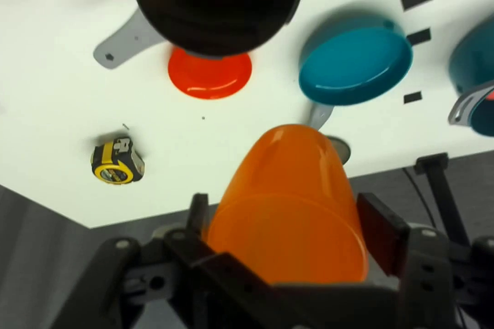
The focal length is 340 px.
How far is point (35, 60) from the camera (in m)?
0.395
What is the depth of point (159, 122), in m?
0.490
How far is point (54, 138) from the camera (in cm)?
52.8
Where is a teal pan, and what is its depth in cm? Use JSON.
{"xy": [354, 63], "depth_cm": 38.3}
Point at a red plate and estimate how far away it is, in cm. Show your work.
Pixel: (209, 76)
Edge pixels: (167, 71), (249, 78)
Apparent size = √((249 − 167)² + (78 − 71)²) = 82 px
Real size ≈ 9.7 cm
Distance from the camera = focal length × real size ÷ apparent size = 340 × 9.7 ÷ 82 = 40.2 cm
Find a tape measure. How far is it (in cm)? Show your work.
Pixel: (118, 161)
Edge pixels: (107, 142), (125, 183)
Apparent size = √((125 − 107)² + (183 − 142)²) = 45 px
Real size ≈ 7.1 cm
Distance from the camera = focal length × real size ÷ apparent size = 340 × 7.1 ÷ 45 = 53.6 cm
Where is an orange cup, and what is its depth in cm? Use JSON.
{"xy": [288, 160], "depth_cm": 15.9}
